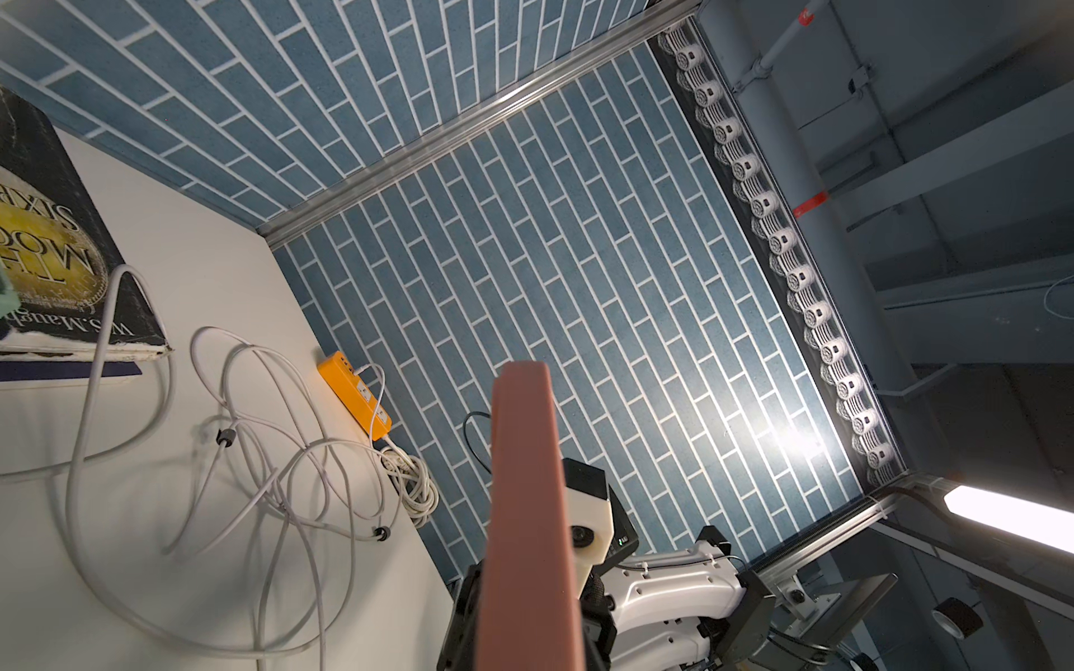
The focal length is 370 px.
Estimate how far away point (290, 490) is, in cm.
39.1
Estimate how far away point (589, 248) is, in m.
0.706
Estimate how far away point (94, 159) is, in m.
0.371
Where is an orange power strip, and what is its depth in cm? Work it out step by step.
Position in the image: (354, 395)
Edge pixels: (327, 358), (385, 435)
Size in pixels = √((385 − 327)² + (435 − 358)²) = 96 px
True size ≈ 15.3 cm
Distance from the camera = focal length × true size / size in pixels = 370 × 15.3 / 96 = 59.0 cm
